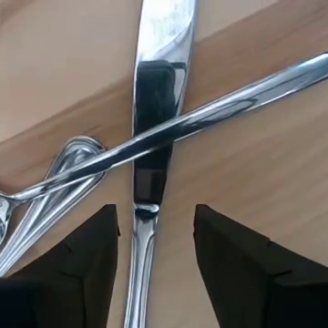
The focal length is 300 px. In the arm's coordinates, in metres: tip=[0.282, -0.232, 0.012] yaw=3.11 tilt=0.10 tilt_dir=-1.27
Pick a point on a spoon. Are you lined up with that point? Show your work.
Spoon: at (107, 155)
Where the gripper would land: (151, 201)
Gap right in the image ~ -0.019 m
Gap up in the image ~ 0.020 m
Image right, in the arm's axes = (cos(yaw), sin(yaw)) = (cos(3.11), sin(3.11)) = (-1.000, 0.032)
Image up, in the arm's axes = (-sin(yaw), cos(yaw)) = (-0.032, -1.000)
Move = gap right * image right + gap up * image up = -0.019 * (-1.000, 0.032) + 0.020 * (-0.032, -1.000) = (0.018, -0.021) m
Target = tip + move = (0.282, -0.232) + (0.018, -0.021) = (0.300, -0.253) m
Distance to move = sqrt(0.018**2 + (-0.021)**2) = 0.028 m
Lined up (within 0.02 m)? 0.028 >= 0.02, so no
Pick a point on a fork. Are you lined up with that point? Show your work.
Fork: at (37, 217)
Where the gripper would land: (151, 201)
Gap right in the image ~ -0.049 m
Gap up in the image ~ -0.007 m
Image right, in the arm's axes = (cos(yaw), sin(yaw)) = (cos(3.11), sin(3.11)) = (-1.000, 0.032)
Image up, in the arm's axes = (-sin(yaw), cos(yaw)) = (-0.032, -1.000)
Move = gap right * image right + gap up * image up = -0.049 * (-1.000, 0.032) + (-0.007) * (-0.032, -1.000) = (0.049, 0.005) m
Target = tip + move = (0.282, -0.232) + (0.049, 0.005) = (0.331, -0.227) m
Distance to move = sqrt(0.049**2 + 0.005**2) = 0.049 m
Lined up (within 0.02 m)? 0.049 >= 0.02, so no
